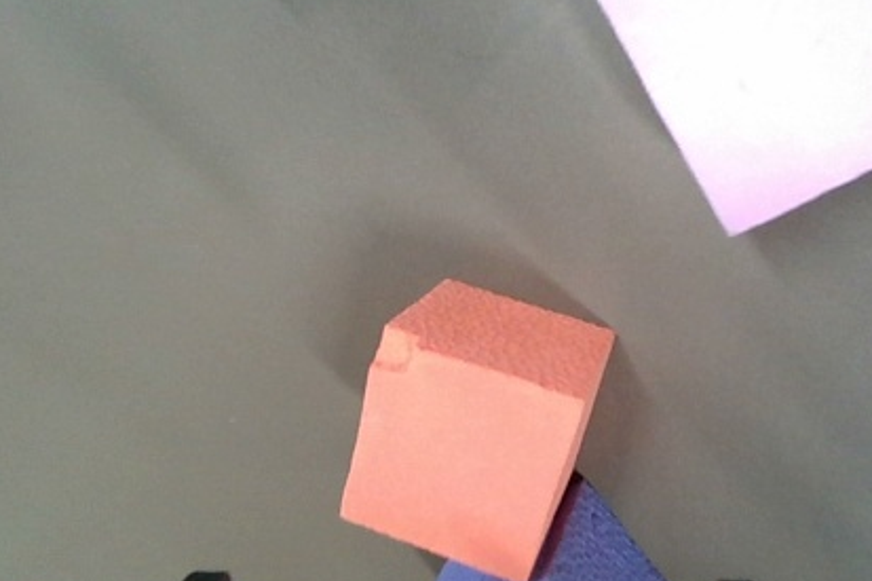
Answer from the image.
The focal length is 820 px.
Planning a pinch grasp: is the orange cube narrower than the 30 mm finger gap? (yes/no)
No
